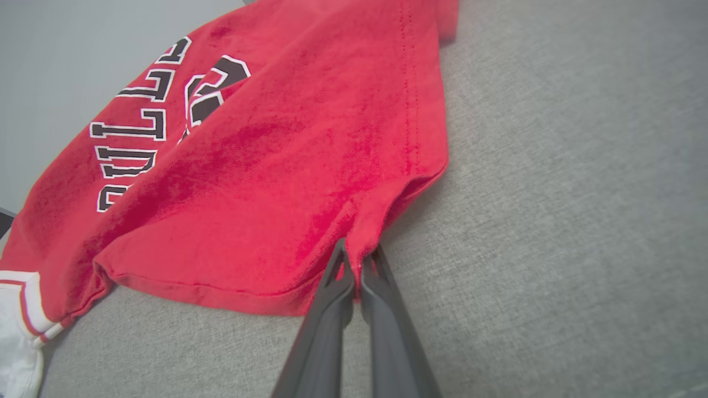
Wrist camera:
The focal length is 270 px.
the spot at (485, 312) distance to camera ... 10 cm
the spot at (224, 105) distance to camera ... 14 cm
the spot at (475, 295) distance to camera ... 10 cm
the spot at (430, 92) distance to camera ... 13 cm
the spot at (569, 359) distance to camera ... 9 cm
